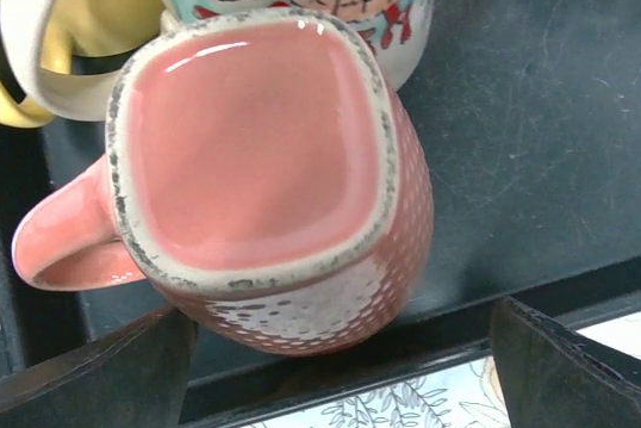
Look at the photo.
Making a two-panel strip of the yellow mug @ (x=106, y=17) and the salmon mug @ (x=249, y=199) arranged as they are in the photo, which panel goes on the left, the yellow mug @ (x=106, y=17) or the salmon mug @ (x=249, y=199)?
the yellow mug
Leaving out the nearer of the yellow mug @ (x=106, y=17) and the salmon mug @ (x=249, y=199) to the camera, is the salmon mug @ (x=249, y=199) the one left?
no
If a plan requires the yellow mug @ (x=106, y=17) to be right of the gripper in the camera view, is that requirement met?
no
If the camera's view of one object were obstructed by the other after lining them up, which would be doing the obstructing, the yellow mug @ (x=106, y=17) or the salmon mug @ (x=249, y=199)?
the salmon mug
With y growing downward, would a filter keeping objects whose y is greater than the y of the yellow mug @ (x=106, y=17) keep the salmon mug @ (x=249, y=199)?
yes
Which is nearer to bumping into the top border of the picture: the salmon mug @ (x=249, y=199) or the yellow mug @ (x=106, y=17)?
the yellow mug
